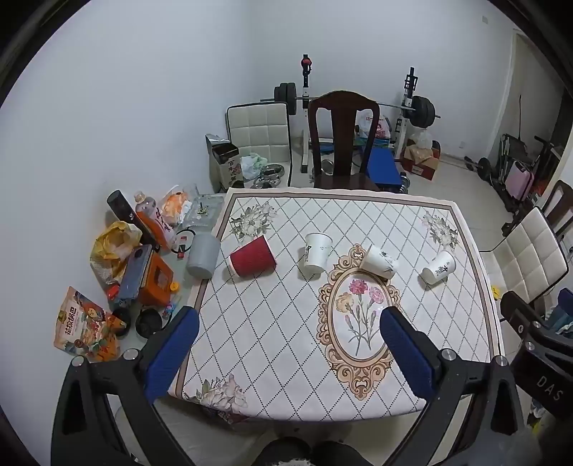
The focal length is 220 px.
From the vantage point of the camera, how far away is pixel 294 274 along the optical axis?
582 millimetres

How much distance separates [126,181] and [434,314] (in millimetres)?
1006

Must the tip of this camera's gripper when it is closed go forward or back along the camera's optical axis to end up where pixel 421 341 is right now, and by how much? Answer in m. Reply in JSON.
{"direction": "back", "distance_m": 0.050}

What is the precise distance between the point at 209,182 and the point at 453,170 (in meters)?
2.780

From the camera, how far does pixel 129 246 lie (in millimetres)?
504

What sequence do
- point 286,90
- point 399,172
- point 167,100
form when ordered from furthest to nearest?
1. point 399,172
2. point 286,90
3. point 167,100

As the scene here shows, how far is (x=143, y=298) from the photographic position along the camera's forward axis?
0.487 metres

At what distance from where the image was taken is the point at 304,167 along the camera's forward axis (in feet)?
6.912

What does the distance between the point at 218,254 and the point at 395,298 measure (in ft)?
1.689

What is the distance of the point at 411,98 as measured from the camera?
153.5 cm

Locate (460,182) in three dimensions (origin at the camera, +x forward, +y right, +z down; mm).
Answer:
(1943, 2052, -718)

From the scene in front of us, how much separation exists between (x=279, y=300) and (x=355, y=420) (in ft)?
1.156

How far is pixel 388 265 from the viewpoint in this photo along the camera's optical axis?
1.656ft

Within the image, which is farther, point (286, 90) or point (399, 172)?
point (399, 172)

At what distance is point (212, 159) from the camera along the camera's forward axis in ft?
3.767

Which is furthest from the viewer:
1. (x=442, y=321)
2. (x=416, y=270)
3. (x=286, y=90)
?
(x=286, y=90)

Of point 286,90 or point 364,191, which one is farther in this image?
point 286,90

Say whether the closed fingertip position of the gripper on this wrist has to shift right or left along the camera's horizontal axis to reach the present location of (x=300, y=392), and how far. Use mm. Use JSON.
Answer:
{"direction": "right", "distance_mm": 27}

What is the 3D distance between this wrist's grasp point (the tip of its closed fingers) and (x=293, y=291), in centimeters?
43.0

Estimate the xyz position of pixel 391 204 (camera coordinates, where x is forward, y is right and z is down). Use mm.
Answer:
(719, 371, -138)

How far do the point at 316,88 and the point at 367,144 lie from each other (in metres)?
1.159

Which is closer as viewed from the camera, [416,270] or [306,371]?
[306,371]

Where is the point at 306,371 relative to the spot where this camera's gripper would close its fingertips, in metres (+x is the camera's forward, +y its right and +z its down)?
(0.297, 0.041, 0.252)

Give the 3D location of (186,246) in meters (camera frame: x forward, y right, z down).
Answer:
(0.663, -0.330, 0.012)

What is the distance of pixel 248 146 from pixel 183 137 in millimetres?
605

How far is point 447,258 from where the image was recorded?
0.492m

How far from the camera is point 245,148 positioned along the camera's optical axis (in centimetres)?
139.9
